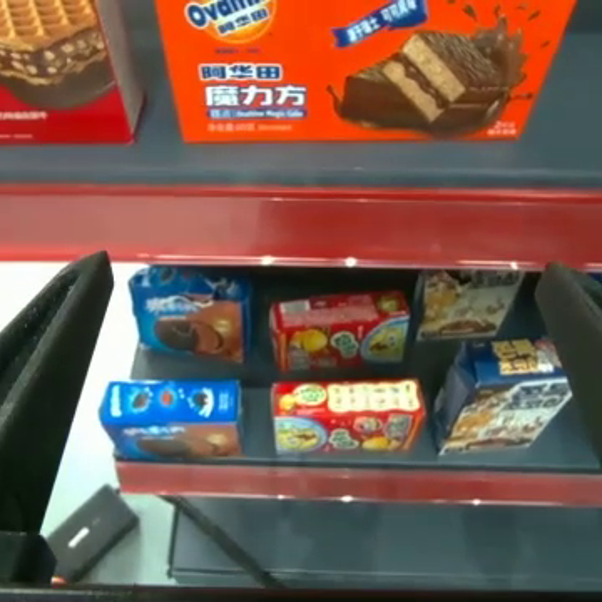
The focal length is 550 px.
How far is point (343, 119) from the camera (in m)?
0.252
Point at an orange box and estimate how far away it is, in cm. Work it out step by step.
Pixel: (293, 69)
Edge pixels: (169, 71), (547, 71)
Size in pixels = 547 - 169 = 378 px
Real size ~ 16.2 cm
Distance = focal length * real size / size in pixels = 550 * 16.2 / 378 = 23.6 cm
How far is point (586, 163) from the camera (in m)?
0.255
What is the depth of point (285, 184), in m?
0.252
